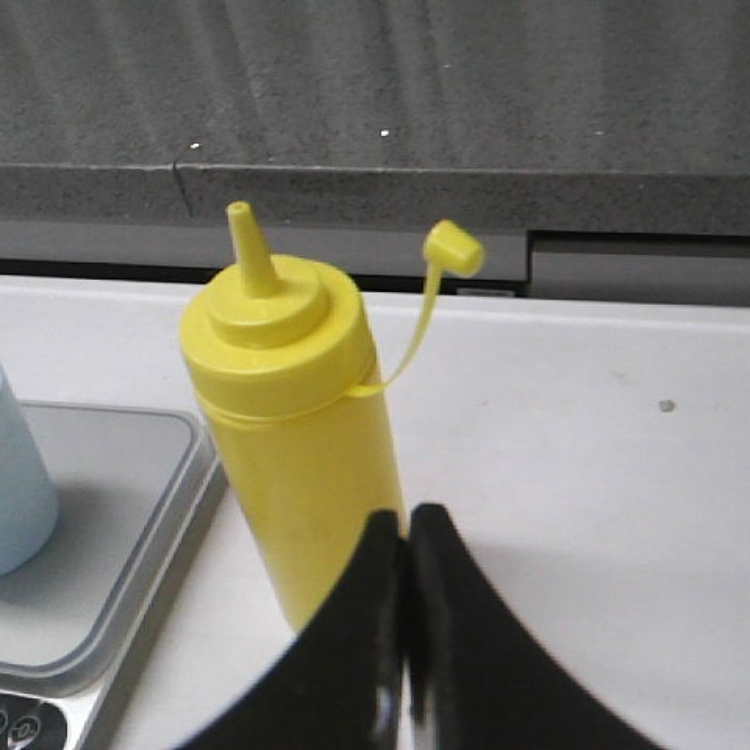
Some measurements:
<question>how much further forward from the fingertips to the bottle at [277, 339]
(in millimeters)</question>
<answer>approximately 120 millimeters</answer>
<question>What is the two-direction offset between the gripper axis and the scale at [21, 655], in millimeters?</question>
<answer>158 millimeters to the left, 150 millimeters down</answer>
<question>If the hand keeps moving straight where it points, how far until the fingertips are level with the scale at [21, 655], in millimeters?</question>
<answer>approximately 150 millimeters</answer>
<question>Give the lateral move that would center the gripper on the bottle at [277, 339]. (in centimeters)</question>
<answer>4.3 centimeters to the left</answer>
